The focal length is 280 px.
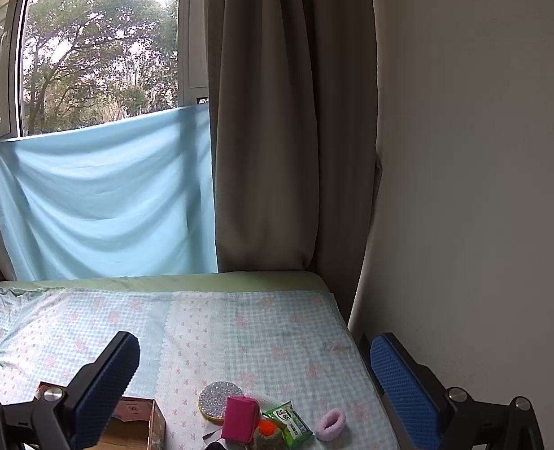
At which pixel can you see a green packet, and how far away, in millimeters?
[291, 424], 430 millimeters

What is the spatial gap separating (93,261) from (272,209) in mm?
905

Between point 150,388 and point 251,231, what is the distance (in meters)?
0.605

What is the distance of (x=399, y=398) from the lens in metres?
0.082

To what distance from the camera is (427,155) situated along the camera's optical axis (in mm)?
599

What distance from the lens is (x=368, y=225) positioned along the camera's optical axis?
92.8cm

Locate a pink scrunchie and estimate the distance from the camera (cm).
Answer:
(330, 426), 43.5 cm

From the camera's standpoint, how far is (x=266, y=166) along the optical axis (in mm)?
850

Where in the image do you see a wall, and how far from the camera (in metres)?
[477,220], 0.448 metres

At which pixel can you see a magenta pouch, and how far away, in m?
(239,419), 0.435 m

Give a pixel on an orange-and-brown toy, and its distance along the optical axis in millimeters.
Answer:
(266, 435), 402 millimeters

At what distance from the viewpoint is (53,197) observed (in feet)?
3.099

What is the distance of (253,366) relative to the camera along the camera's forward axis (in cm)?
61.6

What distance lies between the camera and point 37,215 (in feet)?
3.115

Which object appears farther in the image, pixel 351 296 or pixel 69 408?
pixel 351 296

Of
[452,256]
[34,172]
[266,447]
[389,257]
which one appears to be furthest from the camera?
[34,172]

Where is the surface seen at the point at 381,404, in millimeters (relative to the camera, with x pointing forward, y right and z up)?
(491, 247, -392)

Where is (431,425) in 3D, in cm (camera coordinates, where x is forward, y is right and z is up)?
(5.9, 5.1, -6.0)

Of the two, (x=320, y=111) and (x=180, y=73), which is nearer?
(x=320, y=111)

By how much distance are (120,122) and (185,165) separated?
0.336 metres

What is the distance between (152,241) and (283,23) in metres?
1.010

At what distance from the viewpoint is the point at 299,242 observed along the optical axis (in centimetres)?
96.0
